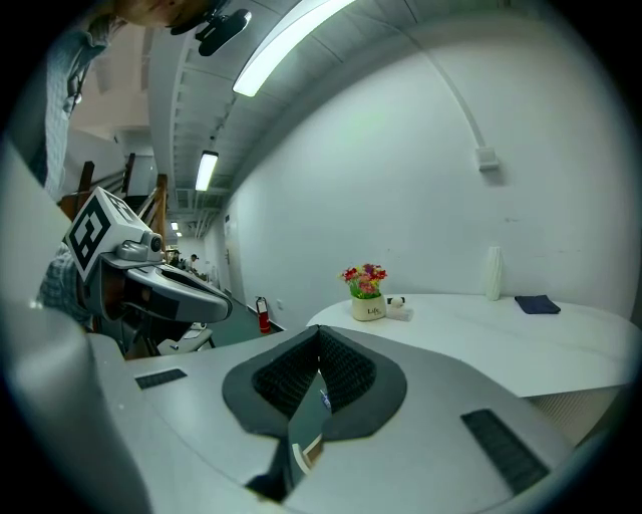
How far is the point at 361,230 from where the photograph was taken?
856mm

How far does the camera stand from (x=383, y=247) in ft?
2.535

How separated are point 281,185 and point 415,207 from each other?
1.224m

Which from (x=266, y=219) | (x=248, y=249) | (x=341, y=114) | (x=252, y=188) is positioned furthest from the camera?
(x=248, y=249)

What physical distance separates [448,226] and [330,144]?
910 millimetres

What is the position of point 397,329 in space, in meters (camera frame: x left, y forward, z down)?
(-0.234, 0.399, 0.227)

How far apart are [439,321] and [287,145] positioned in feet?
5.658

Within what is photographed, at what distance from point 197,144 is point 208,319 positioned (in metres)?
2.659

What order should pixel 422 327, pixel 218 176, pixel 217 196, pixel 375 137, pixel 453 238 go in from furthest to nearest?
pixel 217 196
pixel 218 176
pixel 375 137
pixel 453 238
pixel 422 327

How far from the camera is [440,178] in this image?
0.530 m

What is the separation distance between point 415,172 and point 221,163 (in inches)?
113.87

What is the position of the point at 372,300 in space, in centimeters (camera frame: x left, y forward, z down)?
(-17.7, 48.2, 15.6)

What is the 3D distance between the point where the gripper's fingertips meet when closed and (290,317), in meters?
1.563

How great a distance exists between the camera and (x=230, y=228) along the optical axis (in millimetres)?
2876

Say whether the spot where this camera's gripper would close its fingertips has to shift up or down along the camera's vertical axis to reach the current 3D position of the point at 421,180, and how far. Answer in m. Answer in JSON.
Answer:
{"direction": "up", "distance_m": 0.402}

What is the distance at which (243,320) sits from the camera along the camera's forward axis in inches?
83.67

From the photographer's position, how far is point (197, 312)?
108 millimetres

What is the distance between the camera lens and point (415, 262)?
2.167 ft

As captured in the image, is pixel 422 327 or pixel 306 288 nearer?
pixel 422 327

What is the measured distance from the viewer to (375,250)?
0.807 m

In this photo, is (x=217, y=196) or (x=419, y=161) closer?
(x=419, y=161)

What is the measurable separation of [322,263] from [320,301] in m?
0.311

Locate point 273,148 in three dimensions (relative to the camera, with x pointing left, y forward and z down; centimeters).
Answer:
(53.0, 148.1, -121.3)

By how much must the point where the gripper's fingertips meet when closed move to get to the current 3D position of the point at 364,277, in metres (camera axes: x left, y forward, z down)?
(-0.147, 0.353, 0.019)

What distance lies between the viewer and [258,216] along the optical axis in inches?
71.73

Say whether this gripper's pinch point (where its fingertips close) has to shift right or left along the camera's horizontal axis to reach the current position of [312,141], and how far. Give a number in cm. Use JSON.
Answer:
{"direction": "left", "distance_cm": 5.3}

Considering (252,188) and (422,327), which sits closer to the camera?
(422,327)
